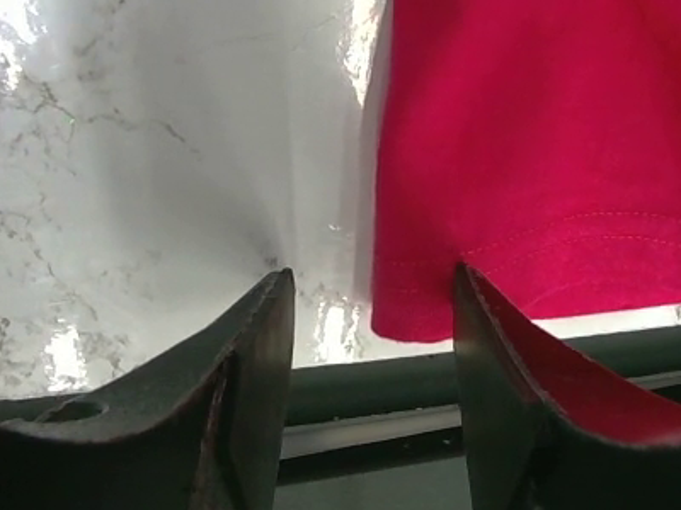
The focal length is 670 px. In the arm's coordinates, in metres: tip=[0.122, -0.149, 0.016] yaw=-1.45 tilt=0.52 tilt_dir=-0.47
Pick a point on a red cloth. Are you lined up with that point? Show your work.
Red cloth: at (649, 97)
Going straight down, the gripper lands at: (355, 261)
Offset right in the picture ≈ 0.067 m
Offset up in the picture ≈ 0.037 m
Picture right, in the arm's axes = (cos(yaw), sin(yaw)) = (cos(-1.45), sin(-1.45)) = (0.121, -0.993)
Picture up, in the arm's axes = (-sin(yaw), cos(yaw)) = (0.993, 0.121)
Move = offset right · picture right + offset up · picture up = 0.067 · (0.121, -0.993) + 0.037 · (0.993, 0.121) = (0.045, -0.062) m
New position = tip + move = (0.122, -0.149) + (0.045, -0.062) = (0.167, -0.211) m
Distance to move = √(0.045² + (-0.062)²) = 0.077 m
Lined up (within 0.02 m)? 0.077 ≥ 0.02, so no
